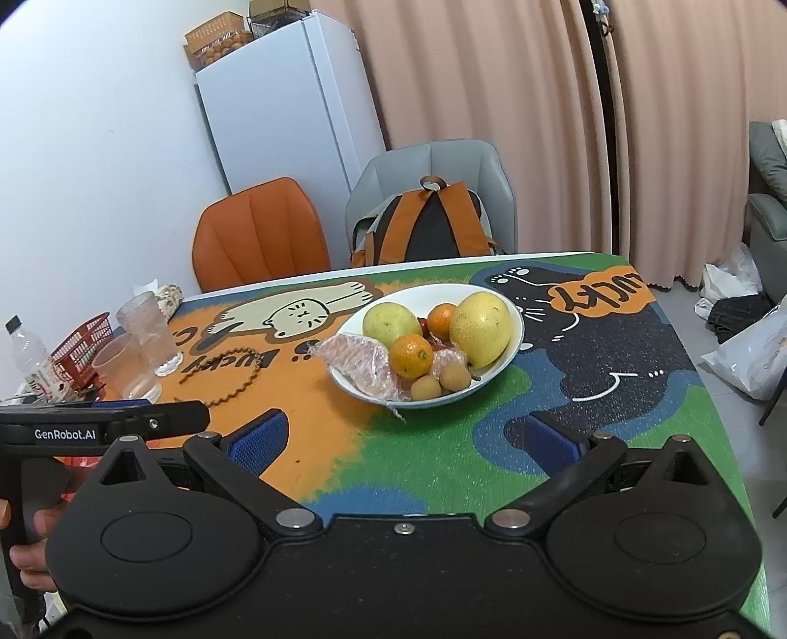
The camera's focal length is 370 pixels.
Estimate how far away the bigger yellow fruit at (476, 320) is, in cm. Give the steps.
True size ≈ 6.2 cm
Edge pixels: (462, 302), (502, 351)
Size in pixels = sqrt((502 - 462)^2 + (351 - 302)^2) = 63 px
Depth = focal length * true size / size in pixels = 370 * 6.2 / 63 = 36.4 cm
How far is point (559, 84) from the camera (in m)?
1.188
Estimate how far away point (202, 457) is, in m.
0.074
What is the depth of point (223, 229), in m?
1.147
